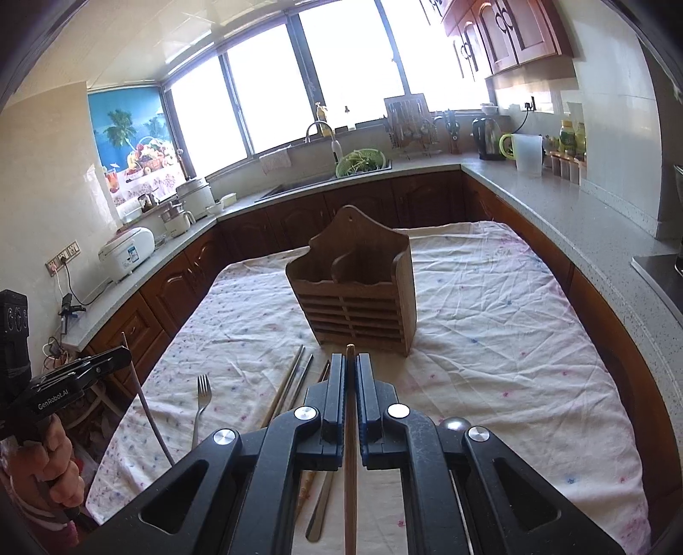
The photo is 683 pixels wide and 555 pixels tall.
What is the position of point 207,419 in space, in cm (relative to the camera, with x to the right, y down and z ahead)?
(-20.6, 18.6, 31.6)

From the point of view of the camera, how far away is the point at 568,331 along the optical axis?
0.882 feet

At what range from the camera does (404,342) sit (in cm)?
32.5

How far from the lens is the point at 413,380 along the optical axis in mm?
305

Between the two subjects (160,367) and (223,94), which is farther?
(223,94)

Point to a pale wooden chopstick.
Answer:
(351, 469)

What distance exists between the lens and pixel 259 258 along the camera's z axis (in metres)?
0.712

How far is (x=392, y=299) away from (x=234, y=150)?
2.260 meters

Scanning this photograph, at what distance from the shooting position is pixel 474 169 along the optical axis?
92.6 centimetres

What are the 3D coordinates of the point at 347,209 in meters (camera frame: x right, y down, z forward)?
(0.001, -0.106, 0.321)

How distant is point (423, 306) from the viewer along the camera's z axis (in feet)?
1.344

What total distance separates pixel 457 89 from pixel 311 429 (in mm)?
2142

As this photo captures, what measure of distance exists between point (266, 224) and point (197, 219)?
63.5 centimetres

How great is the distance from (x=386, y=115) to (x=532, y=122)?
0.939 m

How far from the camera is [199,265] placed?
1307mm

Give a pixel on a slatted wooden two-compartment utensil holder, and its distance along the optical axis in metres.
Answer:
[354, 299], 0.315 metres

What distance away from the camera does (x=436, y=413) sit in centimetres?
25.9

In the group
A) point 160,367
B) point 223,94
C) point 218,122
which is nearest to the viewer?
point 160,367

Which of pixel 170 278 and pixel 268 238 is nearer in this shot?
pixel 170 278
